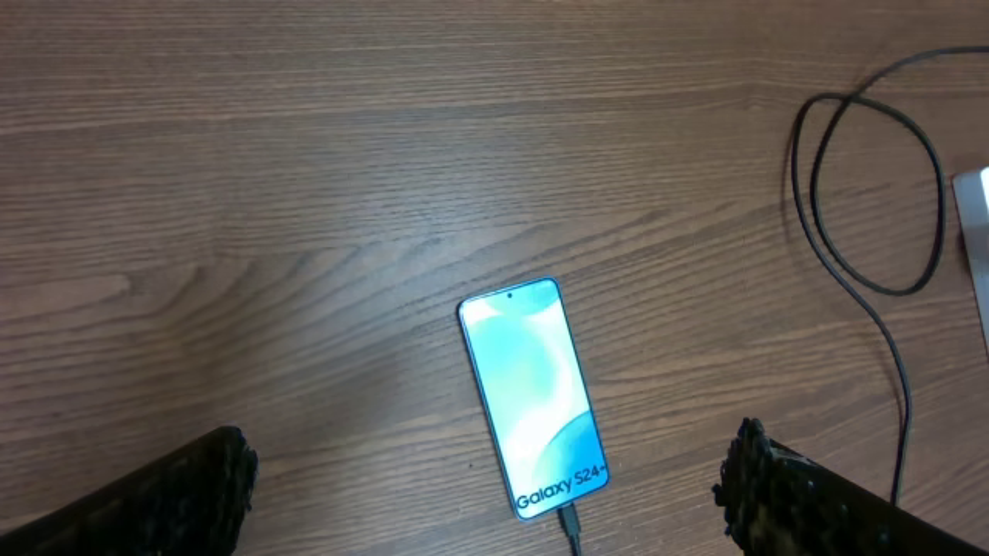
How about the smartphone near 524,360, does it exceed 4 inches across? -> no
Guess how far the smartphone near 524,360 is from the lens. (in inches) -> Its depth is about 13.9 inches.
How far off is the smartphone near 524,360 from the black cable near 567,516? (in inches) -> About 4.6 inches.
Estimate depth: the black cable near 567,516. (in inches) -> The camera is 14.1 inches from the black cable near 567,516.
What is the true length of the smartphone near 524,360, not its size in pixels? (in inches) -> Probably 6.2 inches.
